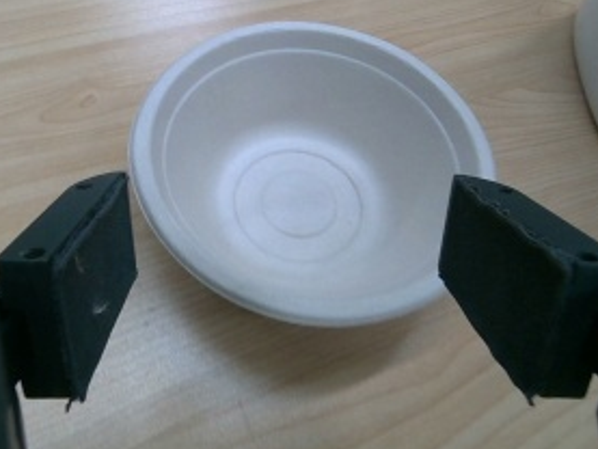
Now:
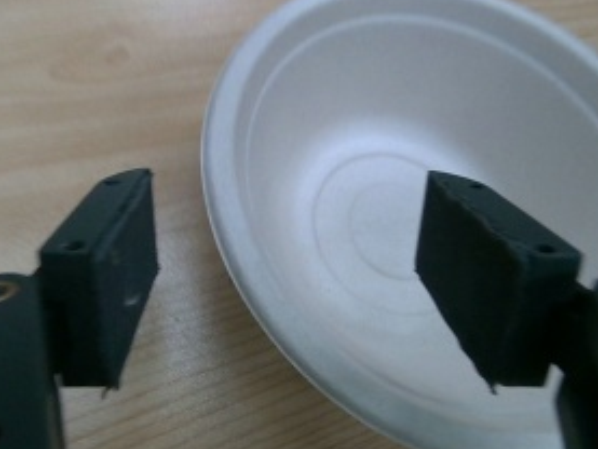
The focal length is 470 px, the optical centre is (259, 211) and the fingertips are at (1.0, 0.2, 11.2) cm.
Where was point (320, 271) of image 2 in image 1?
[240, 237]
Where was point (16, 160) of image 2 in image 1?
[17, 179]
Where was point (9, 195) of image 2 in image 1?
[14, 202]
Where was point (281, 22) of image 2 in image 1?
[186, 64]
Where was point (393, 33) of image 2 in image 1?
[277, 62]
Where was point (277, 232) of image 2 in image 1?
[204, 213]
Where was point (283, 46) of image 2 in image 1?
[187, 81]
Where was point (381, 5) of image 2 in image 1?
[262, 43]
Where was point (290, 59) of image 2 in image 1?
[195, 88]
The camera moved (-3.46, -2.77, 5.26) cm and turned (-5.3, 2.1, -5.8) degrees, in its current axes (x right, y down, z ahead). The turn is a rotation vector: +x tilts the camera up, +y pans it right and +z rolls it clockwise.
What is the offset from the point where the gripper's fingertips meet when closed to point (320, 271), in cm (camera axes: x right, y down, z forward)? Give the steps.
In image 1: (240, 237)
Lens distortion: small
Without the rotation = (240, 237) rotated by (5.3, -2.1, 5.8) degrees = (222, 191)
Parallax in x = 222 - 320 = -98 px
Pixels from centre = 222 - 259 = -37 px
Depth = (focal length · move right - pixels from centre · move ahead) / parallax = (470 · (-3.46) - (-37) · 5.26) / (-98) = (-1626.2 - (-194.62)) / (-98) = -1431.58 / (-98) = 14.6 cm
Right of the camera = (x - centre x) · depth / focal length = (320 - 259) · 14.6 / 470 = 1.9 cm
Down from the camera = (y - centre y) · depth / focal length = (271 - 211) · 14.6 / 470 = 1.9 cm
Offset = (right, down, depth) - fingertips = (1.9, 1.9, 14.6) - (1.0, 0.2, 11.2) = (0.9, 1.7, 3.4) cm
Would the fingertips close on that exact spot? no
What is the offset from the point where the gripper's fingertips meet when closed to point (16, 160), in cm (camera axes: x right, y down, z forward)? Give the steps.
In image 1: (17, 179)
Lens distortion: small
Without the rotation = (17, 179) rotated by (5.3, -2.1, 5.8) degrees = (-2, 108)
Parallax in y = 108 - 160 = -52 px
Pixels from centre = 108 - 211 = -103 px
Depth = (focal length · move down - pixels from centre · move ahead) / parallax = (470 · (-2.77) - (-103) · 5.26) / (-52) = (-1301.9 - (-541.78)) / (-52) = -760.12 / (-52) = 14.6 cm
Right of the camera = (x - centre x) · depth / focal length = (16 - 259) · 14.6 / 470 = -7.5 cm
Down from the camera = (y - centre y) · depth / focal length = (160 - 211) · 14.6 / 470 = -1.6 cm
Offset = (right, down, depth) - fingertips = (-7.5, -1.6, 14.6) - (1.0, 0.2, 11.2) = (-8.5, -1.8, 3.4) cm
Would the fingertips close on that exact spot? no
